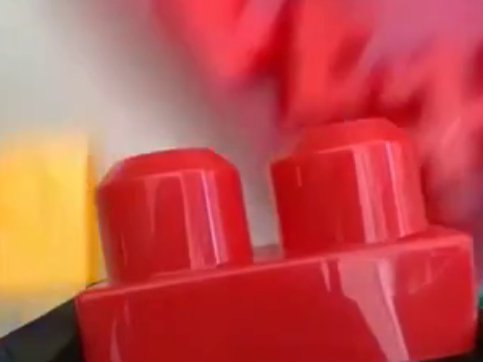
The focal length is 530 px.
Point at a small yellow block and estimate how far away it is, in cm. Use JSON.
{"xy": [31, 186], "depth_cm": 21.0}
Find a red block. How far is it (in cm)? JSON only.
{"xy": [212, 317], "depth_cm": 7.3}
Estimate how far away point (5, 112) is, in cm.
24.2
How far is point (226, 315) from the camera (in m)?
0.07
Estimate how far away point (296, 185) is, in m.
0.08
